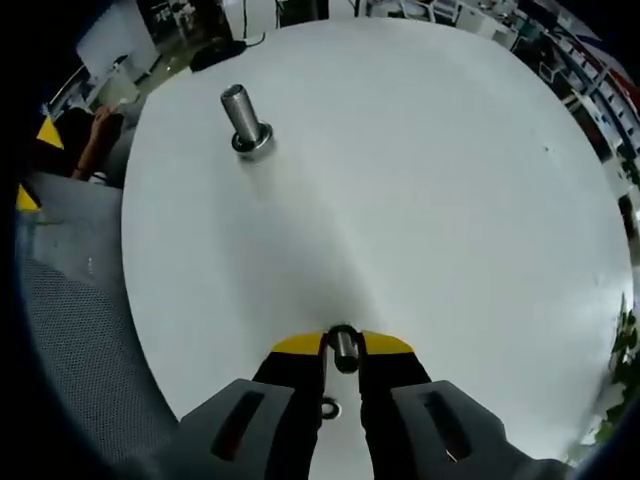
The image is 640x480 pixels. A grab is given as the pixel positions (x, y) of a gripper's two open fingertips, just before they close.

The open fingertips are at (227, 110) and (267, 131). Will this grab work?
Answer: Yes

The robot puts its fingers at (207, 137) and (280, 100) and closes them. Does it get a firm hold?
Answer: Yes

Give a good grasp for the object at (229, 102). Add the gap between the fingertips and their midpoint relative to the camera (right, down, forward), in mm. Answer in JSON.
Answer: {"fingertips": [[213, 132], [278, 113]], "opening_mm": 54, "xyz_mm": [-68, -88, 131]}

